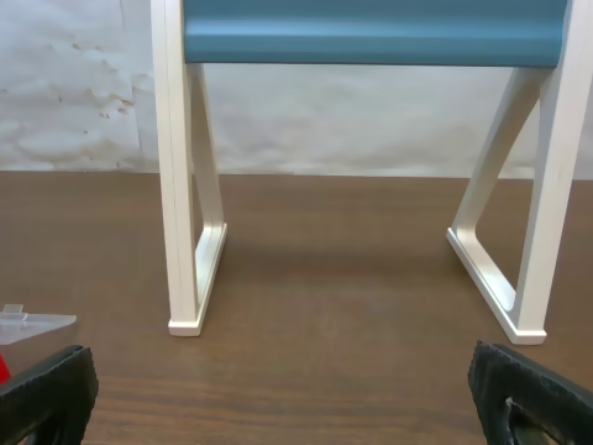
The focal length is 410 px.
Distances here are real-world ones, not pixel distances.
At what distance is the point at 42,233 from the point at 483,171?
49.8 centimetres

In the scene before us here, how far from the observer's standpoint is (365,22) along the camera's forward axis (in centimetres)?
28.1

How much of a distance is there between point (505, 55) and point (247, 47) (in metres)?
0.180

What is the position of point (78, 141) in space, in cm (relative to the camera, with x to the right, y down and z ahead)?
(-33.6, -12.5, 61.2)

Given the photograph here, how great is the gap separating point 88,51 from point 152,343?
441mm

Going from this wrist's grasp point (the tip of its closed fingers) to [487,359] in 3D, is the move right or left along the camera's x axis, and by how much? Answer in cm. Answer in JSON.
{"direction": "right", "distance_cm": 4.7}

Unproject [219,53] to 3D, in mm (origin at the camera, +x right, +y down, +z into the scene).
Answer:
(-55, -119, 284)

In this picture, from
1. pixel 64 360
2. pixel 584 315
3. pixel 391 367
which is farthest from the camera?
pixel 584 315

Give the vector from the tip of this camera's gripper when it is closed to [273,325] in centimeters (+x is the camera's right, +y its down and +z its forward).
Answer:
(-1.7, 5.9, 25.6)

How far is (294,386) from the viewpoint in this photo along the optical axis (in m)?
0.302

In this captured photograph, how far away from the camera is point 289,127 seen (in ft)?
1.996

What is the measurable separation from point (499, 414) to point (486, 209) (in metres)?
0.516

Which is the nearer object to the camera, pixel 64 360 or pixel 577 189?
pixel 64 360

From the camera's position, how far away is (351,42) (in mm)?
283

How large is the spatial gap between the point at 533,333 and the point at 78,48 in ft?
2.098

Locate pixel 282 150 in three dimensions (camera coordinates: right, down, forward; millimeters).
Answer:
(-22, -111, 624)

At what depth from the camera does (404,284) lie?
0.410m

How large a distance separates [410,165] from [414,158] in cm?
1.1

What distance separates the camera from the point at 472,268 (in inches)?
16.44

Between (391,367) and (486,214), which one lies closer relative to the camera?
(391,367)

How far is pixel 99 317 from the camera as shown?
14.06 inches

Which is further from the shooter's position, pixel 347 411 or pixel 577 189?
pixel 577 189

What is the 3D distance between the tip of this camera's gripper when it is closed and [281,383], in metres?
0.223

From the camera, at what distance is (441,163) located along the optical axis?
0.633 metres

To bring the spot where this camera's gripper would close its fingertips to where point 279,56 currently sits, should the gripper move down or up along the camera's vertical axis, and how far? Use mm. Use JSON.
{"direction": "up", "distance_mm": 149}

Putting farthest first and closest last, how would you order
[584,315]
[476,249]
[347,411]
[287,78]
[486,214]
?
[287,78] > [486,214] > [476,249] > [584,315] > [347,411]

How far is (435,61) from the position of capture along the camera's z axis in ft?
0.944
